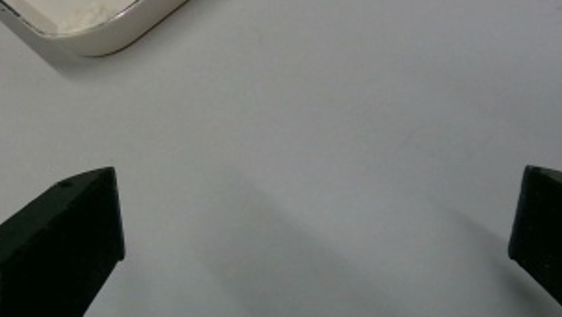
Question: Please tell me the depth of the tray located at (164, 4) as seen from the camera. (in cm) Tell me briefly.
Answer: The z-distance from the camera to the tray located at (164, 4) is 18.1 centimeters.

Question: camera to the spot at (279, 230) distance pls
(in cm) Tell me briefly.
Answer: The estimated depth of the spot at (279, 230) from the camera is 11.9 centimeters.

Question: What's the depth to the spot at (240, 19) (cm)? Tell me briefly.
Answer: Measured from the camera, the spot at (240, 19) is 17.8 centimeters away.

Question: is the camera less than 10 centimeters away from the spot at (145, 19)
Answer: No.

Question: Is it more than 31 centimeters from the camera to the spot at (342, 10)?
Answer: No.

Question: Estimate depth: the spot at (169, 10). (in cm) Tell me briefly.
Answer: The camera is separated from the spot at (169, 10) by 18.6 centimeters.

